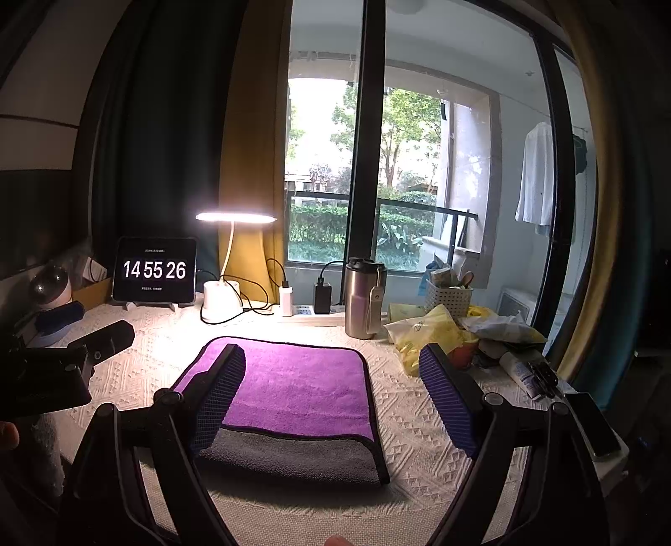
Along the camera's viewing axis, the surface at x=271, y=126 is 51.6 centimetres out.
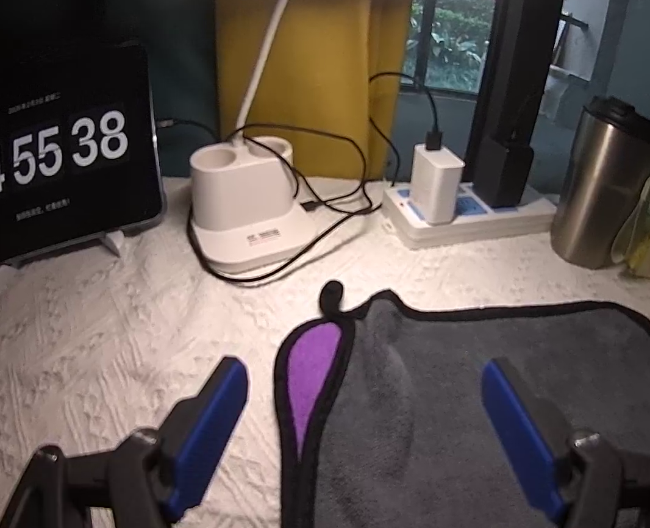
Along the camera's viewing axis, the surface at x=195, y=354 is 23.0 centimetres out.
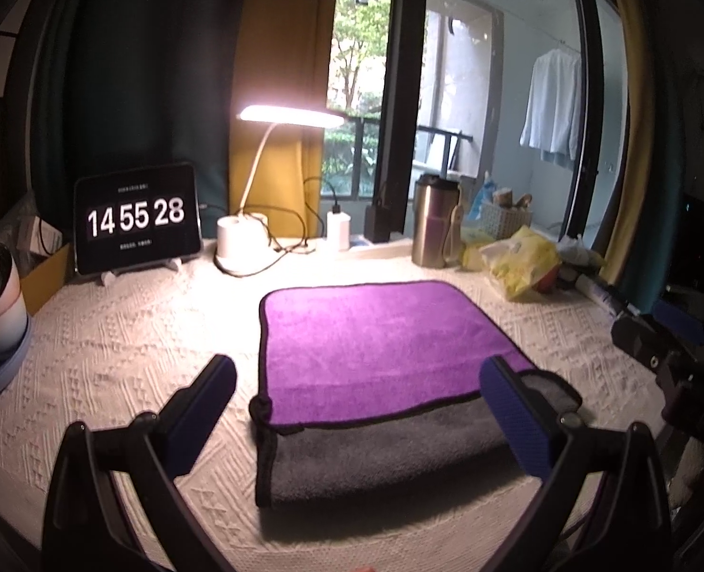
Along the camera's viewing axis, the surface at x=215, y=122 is 42.0 centimetres out.
